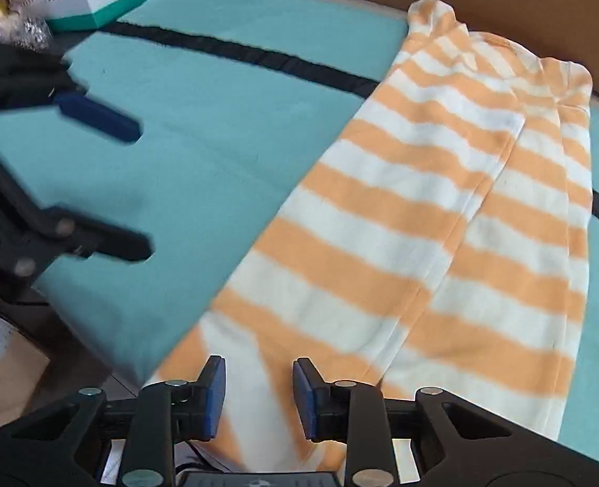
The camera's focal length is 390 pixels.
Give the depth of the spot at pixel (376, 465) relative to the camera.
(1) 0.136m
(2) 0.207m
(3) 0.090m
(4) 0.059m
4
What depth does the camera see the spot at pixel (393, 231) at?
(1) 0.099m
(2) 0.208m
2
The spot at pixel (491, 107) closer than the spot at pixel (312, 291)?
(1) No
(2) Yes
1
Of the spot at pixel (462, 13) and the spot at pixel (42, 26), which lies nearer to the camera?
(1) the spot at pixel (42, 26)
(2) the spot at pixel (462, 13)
2
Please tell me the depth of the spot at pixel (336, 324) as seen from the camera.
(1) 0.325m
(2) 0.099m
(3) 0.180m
3
